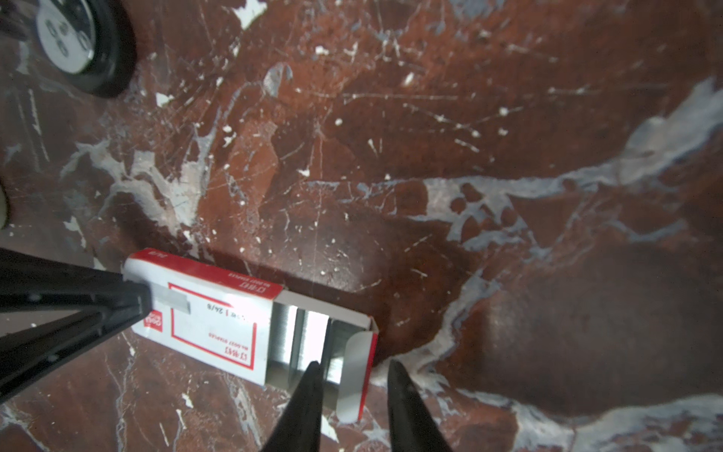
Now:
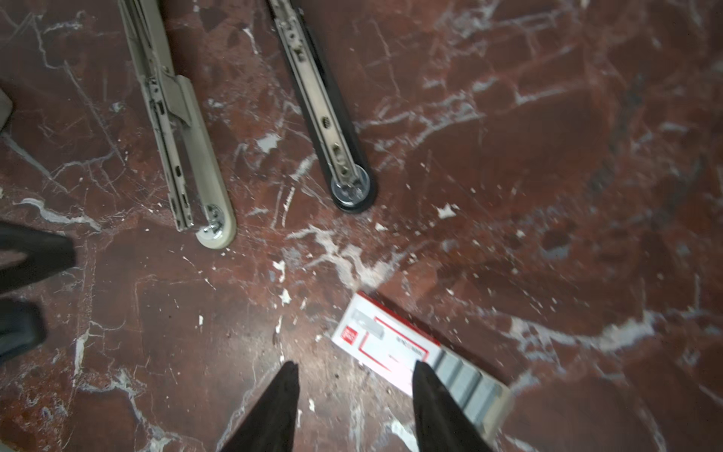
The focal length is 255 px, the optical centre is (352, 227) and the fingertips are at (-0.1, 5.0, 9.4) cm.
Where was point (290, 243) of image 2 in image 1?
[68, 185]
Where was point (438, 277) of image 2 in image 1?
[277, 151]
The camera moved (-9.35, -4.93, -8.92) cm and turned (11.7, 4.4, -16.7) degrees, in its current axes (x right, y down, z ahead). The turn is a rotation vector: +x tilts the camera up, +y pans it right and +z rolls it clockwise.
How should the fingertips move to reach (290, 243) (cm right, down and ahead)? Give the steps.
Same point in image 1: (68, 185)
Lens distortion: small
Corrected for the turn = (68, 185) rotated by (-11.7, -4.4, 16.7) degrees = (54, 149)
Shift in x = 54 - 290 = -236 px
Pixels from centre = 54 - 352 = -298 px
Depth = (focal length * move right - pixels from centre * move ahead) / shift = (255 * (-9.35) - (-298) * (-8.92)) / (-236) = (-2384.25 - 2658.16) / (-236) = -5042.41 / (-236) = 21.4 cm
Right of the camera = (x - centre x) * depth / focal length = (290 - 352) * 21.4 / 255 = -5.2 cm
Down from the camera = (y - centre y) * depth / focal length = (243 - 227) * 21.4 / 255 = 1.3 cm
Offset = (right, down, depth) - fingertips = (-5.2, 1.3, 21.4) - (-0.1, 5.0, 9.4) = (-5.1, -3.7, 12.0) cm
Would closing now pinch that exact spot? no
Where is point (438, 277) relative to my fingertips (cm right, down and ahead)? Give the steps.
Same point in image 1: (277, 151)
Lens distortion: small
Corrected for the turn = (277, 151) rotated by (-11.7, -4.4, 16.7) degrees = (277, 183)
Shift in x = 277 - 438 = -161 px
Pixels from centre = 277 - 352 = -75 px
Depth = (focal length * move right - pixels from centre * move ahead) / shift = (255 * (-9.35) - (-75) * (-8.92)) / (-161) = (-2384.25 - 669) / (-161) = -3053.25 / (-161) = 19.0 cm
Right of the camera ~ 6.4 cm
Down from the camera ~ 3.5 cm
Offset = (right, down, depth) - fingertips = (6.4, 3.5, 19.0) - (-0.1, 5.0, 9.4) = (6.5, -1.5, 9.6) cm
Would closing now pinch that exact spot? no
